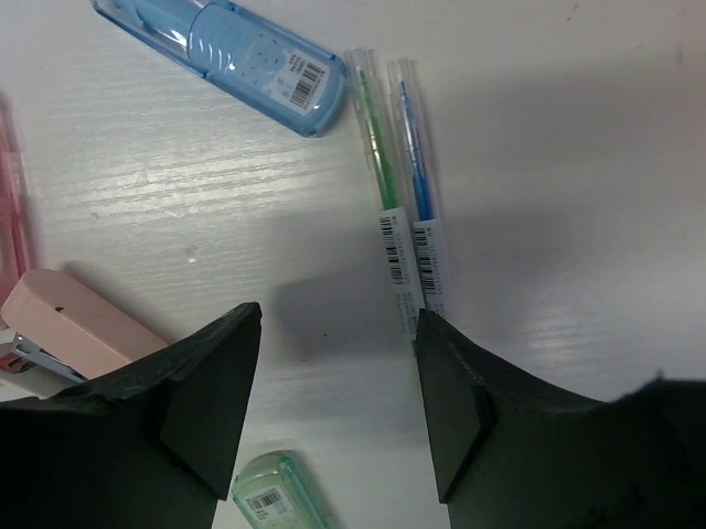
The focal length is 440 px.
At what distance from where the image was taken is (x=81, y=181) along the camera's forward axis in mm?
153

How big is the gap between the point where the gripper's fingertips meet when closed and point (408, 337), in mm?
32

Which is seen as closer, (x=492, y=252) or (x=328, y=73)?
(x=328, y=73)

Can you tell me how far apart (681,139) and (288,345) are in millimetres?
157

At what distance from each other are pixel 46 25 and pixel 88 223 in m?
0.066

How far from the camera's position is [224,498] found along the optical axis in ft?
0.372

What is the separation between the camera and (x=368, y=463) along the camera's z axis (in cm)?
17.7

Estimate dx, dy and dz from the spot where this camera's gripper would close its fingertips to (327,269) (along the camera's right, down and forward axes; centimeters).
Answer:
(-0.3, -1.6, 0.9)

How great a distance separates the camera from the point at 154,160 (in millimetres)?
151

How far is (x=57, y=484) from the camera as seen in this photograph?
2.15 inches

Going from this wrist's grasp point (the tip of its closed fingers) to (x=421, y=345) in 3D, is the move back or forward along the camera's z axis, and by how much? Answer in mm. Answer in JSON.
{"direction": "back", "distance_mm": 18}

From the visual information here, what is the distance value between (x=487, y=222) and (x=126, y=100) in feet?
0.433

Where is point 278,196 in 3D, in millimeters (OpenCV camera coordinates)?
(-26, -25, 153)

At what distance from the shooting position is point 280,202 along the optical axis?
0.504 feet

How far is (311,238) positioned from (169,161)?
2.23 inches

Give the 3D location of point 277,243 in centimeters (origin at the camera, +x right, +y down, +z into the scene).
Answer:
(-2.7, -0.9, 15.7)

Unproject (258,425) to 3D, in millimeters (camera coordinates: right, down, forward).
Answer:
(-38, 63, 174)

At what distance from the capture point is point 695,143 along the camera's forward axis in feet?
0.483

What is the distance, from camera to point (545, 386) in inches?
3.22

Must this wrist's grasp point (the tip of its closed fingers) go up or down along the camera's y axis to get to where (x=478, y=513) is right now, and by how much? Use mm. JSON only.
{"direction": "down", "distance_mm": 29}

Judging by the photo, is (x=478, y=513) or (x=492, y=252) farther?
(x=492, y=252)

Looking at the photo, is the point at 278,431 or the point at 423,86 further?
the point at 278,431

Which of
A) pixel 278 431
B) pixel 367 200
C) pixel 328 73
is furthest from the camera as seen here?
pixel 278 431

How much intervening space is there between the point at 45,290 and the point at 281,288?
0.258ft

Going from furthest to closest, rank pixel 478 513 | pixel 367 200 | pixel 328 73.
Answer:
pixel 367 200 > pixel 328 73 > pixel 478 513

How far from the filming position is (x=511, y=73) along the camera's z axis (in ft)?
0.470

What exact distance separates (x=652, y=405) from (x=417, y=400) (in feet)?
0.461
